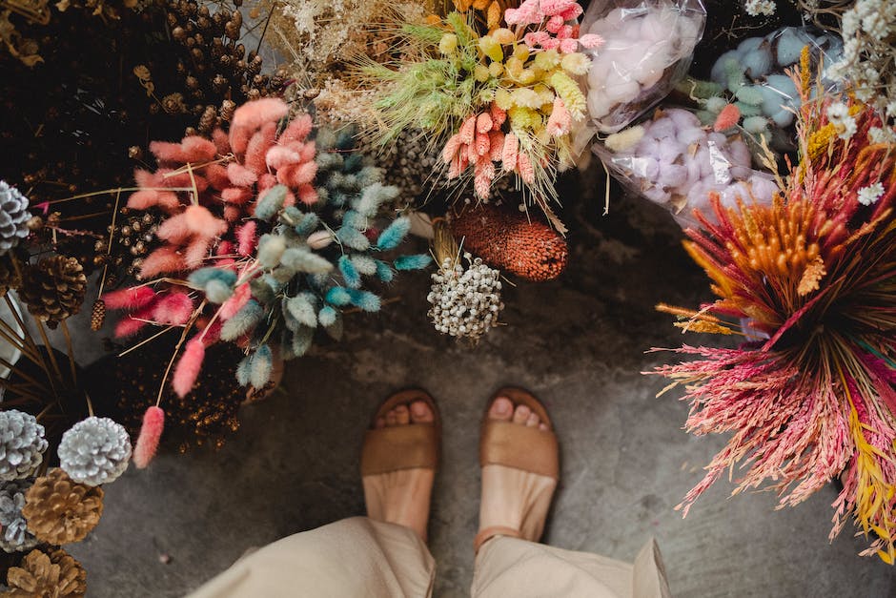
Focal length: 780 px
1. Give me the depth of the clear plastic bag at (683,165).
75.4 centimeters.
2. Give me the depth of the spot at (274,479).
104.5 centimeters.
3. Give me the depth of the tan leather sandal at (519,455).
104.5 centimeters.
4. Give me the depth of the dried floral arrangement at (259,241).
66.1 centimeters.
